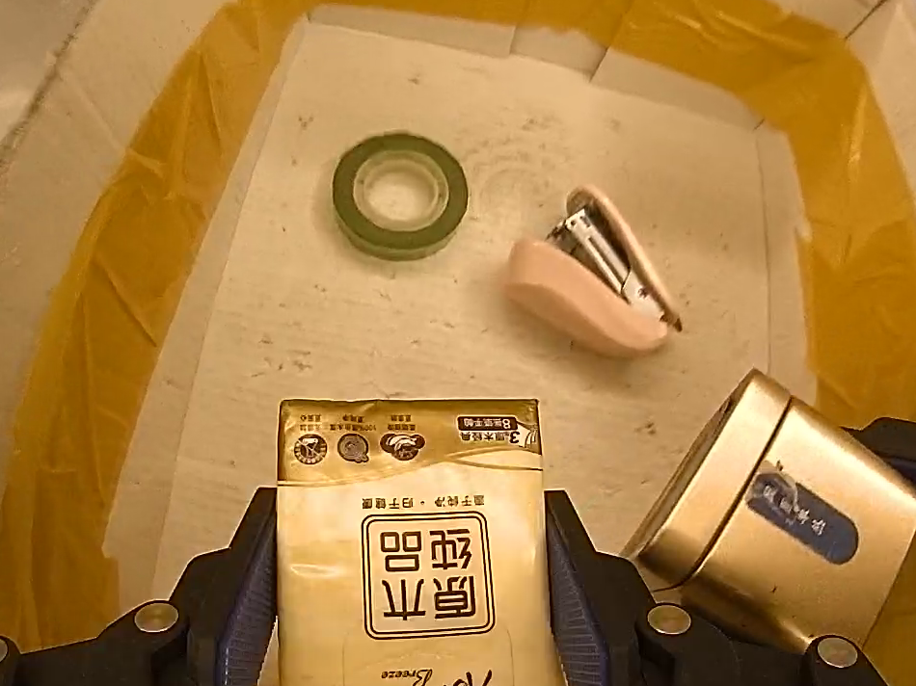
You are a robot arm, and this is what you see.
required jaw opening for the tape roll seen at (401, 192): 5 cm
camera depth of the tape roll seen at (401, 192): 22 cm
